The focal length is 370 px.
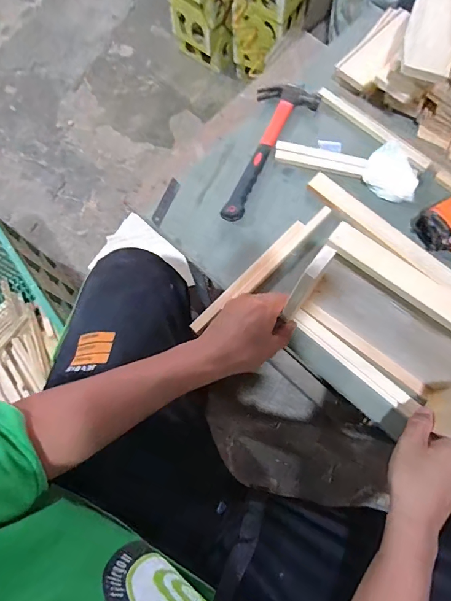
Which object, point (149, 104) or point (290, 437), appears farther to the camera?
point (149, 104)

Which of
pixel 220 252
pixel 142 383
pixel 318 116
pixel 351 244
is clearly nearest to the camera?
pixel 351 244

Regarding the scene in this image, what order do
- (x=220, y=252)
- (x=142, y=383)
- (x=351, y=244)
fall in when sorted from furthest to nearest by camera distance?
(x=220, y=252) > (x=142, y=383) > (x=351, y=244)

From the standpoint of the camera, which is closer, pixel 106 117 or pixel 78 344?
pixel 78 344

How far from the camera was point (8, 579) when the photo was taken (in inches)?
9.19

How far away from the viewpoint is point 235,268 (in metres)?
0.556

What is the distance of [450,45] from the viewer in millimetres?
485

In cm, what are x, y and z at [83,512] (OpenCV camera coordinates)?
(-13.8, 20.7, 35.7)

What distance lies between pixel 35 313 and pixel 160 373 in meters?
0.724

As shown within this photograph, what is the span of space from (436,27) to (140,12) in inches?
48.47

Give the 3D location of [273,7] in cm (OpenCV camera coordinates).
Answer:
(12.8, -77.2, 97.3)

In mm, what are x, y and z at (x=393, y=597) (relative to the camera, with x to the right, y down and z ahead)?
(158, 280, 333)

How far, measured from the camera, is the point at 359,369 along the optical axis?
0.500 meters

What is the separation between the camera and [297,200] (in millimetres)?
582

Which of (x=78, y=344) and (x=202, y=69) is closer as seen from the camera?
(x=78, y=344)

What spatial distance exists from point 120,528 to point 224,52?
4.411 feet

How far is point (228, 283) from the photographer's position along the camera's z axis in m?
0.545

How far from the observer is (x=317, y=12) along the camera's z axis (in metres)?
1.151

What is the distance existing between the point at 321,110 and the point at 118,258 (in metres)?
0.428

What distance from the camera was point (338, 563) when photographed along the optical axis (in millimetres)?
411

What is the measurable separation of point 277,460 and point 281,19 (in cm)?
115.7

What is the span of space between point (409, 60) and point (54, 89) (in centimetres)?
118.8

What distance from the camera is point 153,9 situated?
4.365 feet
